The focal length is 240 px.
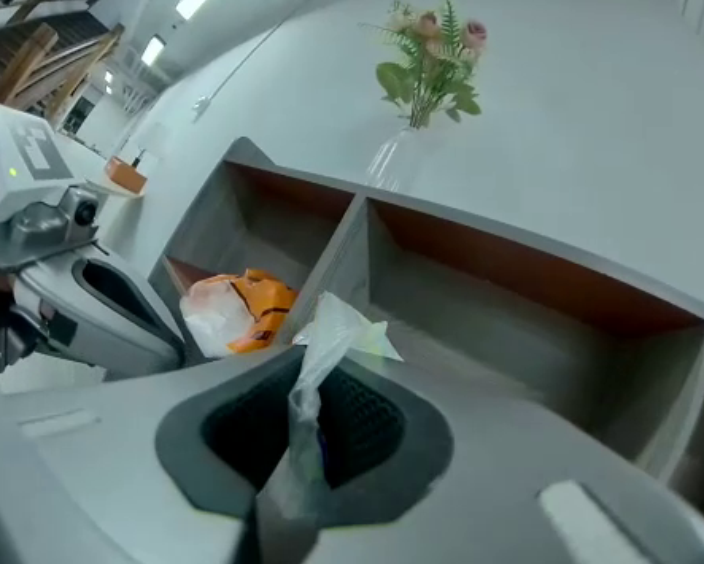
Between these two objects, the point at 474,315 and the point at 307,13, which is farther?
the point at 307,13

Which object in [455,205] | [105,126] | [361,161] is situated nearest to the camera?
[455,205]

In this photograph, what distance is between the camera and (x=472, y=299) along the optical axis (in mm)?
271

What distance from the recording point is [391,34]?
200mm

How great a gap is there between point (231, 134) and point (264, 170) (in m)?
0.561

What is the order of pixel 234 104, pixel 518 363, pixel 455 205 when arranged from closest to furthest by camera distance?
pixel 518 363 < pixel 455 205 < pixel 234 104

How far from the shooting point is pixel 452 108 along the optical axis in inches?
10.71

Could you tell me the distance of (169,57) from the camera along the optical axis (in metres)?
1.811

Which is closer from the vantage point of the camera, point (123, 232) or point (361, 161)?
point (361, 161)

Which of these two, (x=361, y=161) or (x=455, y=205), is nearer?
(x=455, y=205)

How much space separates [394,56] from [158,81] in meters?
4.491

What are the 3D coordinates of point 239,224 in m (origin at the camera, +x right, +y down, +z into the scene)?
(-0.223, -0.109, 0.430)

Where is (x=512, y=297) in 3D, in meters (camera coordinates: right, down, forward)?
(0.179, 0.023, 0.253)

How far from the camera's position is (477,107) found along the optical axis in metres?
0.266

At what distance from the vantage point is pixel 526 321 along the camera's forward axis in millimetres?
242

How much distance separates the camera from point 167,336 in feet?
0.402

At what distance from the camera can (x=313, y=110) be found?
488 millimetres

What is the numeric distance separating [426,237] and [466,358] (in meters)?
0.141

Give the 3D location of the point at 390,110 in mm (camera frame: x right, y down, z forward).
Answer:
(85, -327, 392)

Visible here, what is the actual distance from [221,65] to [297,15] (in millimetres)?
675

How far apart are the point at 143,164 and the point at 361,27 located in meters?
1.290

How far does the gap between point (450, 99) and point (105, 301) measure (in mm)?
417

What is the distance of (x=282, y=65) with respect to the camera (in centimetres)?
66.2
